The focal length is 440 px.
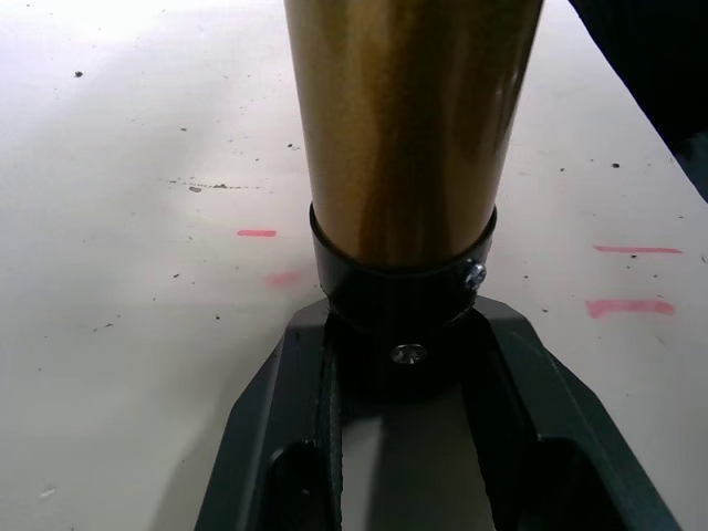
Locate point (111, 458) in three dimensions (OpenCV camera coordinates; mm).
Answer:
(-47, 37, 83)

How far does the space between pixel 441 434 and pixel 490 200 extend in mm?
48

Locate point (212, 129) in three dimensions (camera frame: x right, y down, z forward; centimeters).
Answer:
(-5.2, -5.1, 16.0)

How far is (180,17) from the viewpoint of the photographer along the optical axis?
23.5 centimetres

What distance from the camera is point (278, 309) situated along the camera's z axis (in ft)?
0.35

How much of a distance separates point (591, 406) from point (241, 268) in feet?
0.28

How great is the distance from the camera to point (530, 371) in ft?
0.21

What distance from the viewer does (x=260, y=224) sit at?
12.6 centimetres

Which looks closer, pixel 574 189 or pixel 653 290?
pixel 653 290

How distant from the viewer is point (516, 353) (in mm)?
67

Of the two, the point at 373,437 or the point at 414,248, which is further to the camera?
the point at 373,437

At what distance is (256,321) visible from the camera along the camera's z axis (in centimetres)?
10.3

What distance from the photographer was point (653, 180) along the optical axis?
13.7 cm

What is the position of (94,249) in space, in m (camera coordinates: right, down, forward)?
(-0.073, -0.005, 0.121)

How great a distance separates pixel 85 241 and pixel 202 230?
1.33 inches

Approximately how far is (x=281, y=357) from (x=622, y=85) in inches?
7.59

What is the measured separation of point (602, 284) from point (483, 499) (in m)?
0.06

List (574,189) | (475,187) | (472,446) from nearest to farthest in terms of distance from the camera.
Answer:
1. (475,187)
2. (472,446)
3. (574,189)

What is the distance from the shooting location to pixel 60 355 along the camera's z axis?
0.10 metres

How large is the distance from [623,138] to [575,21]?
11.7 centimetres

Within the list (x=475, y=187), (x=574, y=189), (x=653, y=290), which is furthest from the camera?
(x=574, y=189)

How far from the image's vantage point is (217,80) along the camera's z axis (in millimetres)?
187

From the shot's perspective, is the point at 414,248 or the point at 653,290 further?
the point at 653,290
